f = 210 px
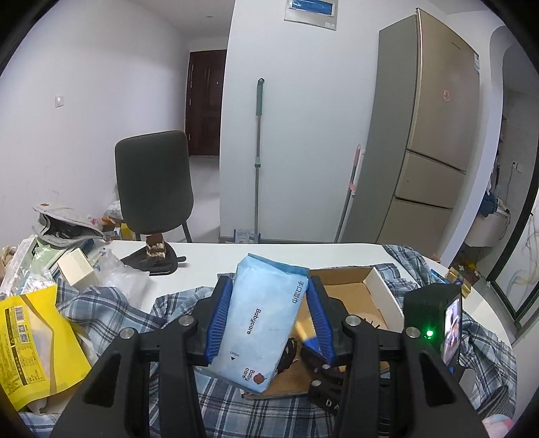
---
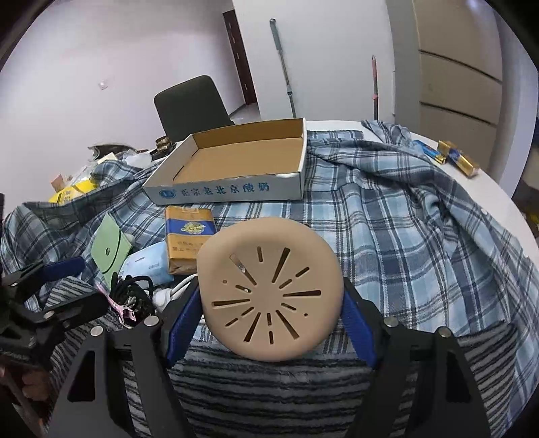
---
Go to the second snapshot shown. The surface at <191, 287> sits 9.8 cm from the camera.
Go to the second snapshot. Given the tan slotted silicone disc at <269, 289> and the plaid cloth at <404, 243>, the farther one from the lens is the plaid cloth.
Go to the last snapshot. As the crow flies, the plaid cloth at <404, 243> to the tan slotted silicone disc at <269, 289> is 15.6 cm.
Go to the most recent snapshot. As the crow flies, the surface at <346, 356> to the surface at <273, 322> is 5.9 cm.
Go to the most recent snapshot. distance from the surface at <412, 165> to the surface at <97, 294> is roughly 32.0 cm
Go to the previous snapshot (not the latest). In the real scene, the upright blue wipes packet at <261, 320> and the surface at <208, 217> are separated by 200.8 cm, point to point.
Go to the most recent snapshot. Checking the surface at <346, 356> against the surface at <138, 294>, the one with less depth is the surface at <346, 356>.
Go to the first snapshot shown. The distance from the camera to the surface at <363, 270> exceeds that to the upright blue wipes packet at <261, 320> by 23.5 cm.
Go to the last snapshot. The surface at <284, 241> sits 9.7 cm from the camera.
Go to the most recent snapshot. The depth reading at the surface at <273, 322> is 9.6 cm.
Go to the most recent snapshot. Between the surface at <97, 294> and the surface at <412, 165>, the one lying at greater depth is the surface at <412, 165>.
